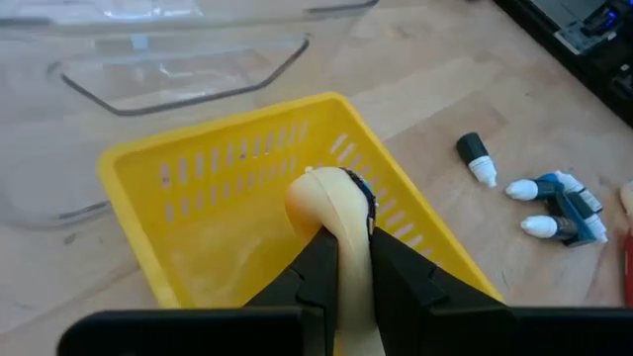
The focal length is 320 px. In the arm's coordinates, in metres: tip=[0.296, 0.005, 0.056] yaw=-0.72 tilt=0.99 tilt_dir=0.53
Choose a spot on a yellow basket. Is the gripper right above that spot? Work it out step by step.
Yellow basket: at (196, 179)
Going straight down, the gripper lands at: (348, 237)
Gap right in the image ≈ -0.051 m
Gap up in the image ≈ 0.031 m
Image right, in the arm's axes = (cos(yaw), sin(yaw)) = (cos(-0.72), sin(-0.72)) = (0.752, -0.659)
Image up, in the arm's axes = (-sin(yaw), cos(yaw)) = (0.659, 0.752)
Move = gap right * image right + gap up * image up = -0.051 * (0.752, -0.659) + 0.031 * (0.659, 0.752) = (-0.018, 0.057) m
Target = tip + move = (0.296, 0.005) + (-0.018, 0.057) = (0.278, 0.062) m
Distance to move = sqrt((-0.018)^2 + 0.057^2) = 0.060 m
Lined up (within 0.02 m)? 0.060 >= 0.02, so no
